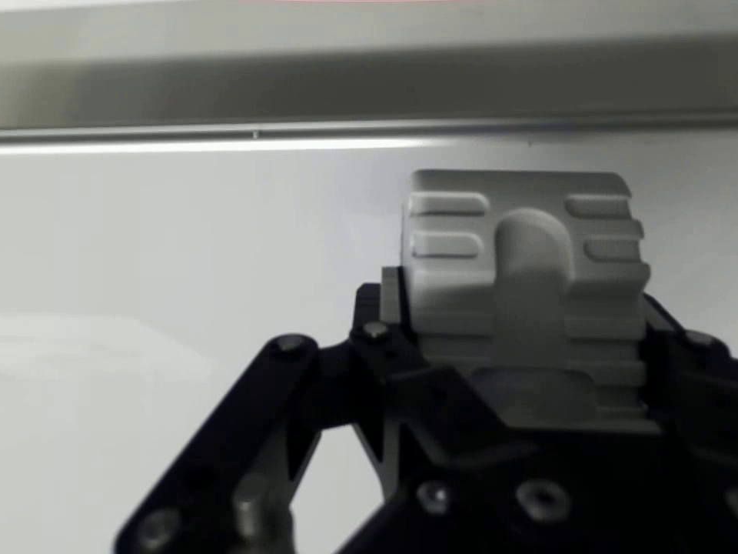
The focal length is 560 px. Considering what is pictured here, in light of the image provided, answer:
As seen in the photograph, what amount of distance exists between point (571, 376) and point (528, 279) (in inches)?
1.05

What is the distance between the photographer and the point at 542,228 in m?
0.148

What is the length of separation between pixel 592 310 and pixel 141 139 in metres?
0.330

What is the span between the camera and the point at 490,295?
0.466 ft

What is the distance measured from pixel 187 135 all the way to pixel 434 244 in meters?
0.279

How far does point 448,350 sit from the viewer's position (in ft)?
0.474

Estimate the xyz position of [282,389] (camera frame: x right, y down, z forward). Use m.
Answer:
(-0.018, 0.023, 0.115)

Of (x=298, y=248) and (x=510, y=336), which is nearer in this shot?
(x=510, y=336)

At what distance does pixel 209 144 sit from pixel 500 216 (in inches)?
10.72

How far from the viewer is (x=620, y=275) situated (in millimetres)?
141

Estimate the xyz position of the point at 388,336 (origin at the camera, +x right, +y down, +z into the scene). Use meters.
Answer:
(0.005, 0.014, 0.132)

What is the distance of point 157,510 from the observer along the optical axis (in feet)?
0.282

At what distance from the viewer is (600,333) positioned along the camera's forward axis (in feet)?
0.464

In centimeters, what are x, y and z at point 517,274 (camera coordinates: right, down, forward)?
(3.9, -0.1, 14.6)

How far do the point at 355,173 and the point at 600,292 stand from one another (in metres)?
0.236

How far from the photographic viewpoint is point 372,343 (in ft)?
0.427

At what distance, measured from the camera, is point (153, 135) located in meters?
0.377

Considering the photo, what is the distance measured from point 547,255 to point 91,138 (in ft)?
1.132

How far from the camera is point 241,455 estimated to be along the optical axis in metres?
0.098

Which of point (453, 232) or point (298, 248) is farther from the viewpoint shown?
point (298, 248)
